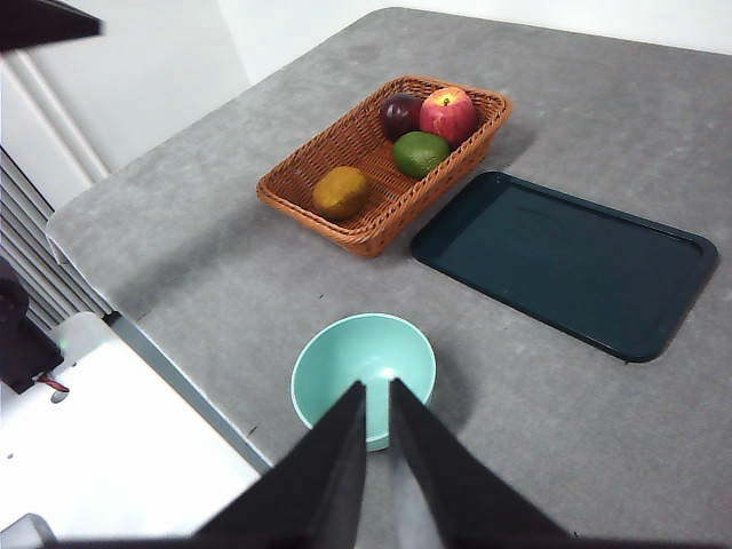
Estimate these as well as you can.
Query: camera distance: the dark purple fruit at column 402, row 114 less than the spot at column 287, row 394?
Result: No.
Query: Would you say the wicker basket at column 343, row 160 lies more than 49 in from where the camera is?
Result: No.
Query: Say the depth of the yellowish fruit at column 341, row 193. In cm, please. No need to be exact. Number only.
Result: 59
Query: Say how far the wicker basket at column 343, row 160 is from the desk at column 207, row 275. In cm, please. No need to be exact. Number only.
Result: 23
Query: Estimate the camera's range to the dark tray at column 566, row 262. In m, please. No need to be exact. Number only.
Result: 0.52
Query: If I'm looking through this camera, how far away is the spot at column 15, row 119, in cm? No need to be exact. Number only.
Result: 126
